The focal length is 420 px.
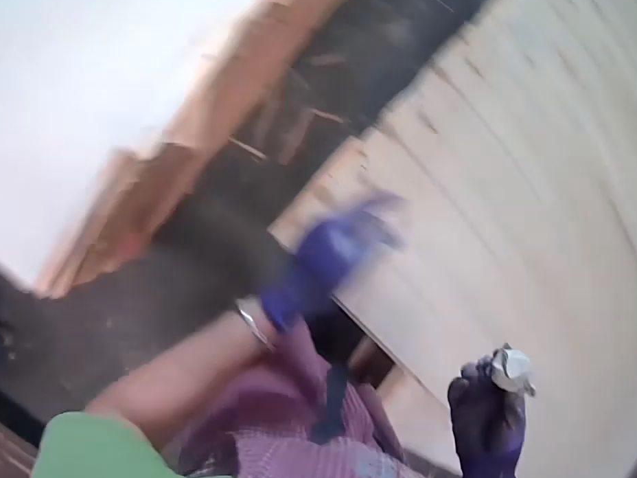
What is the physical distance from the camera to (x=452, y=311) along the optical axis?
843 mm

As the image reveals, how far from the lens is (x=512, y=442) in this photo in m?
0.370

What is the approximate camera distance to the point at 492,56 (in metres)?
0.884

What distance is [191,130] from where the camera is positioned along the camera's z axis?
1.137ft

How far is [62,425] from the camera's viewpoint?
0.882 ft

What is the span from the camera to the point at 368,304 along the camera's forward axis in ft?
2.740

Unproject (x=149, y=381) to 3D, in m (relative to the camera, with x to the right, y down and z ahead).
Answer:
(-0.153, 0.134, 0.355)

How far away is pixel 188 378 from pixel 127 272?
3.283 ft

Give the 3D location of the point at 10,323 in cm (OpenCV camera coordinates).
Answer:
(-98.8, 29.2, 108.8)

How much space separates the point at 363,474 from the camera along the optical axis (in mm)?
267

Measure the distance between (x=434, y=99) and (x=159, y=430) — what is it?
79.9 centimetres

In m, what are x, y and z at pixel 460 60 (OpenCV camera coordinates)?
(0.342, -0.404, 0.880)

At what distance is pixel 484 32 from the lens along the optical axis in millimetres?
893

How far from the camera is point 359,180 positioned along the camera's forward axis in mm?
809
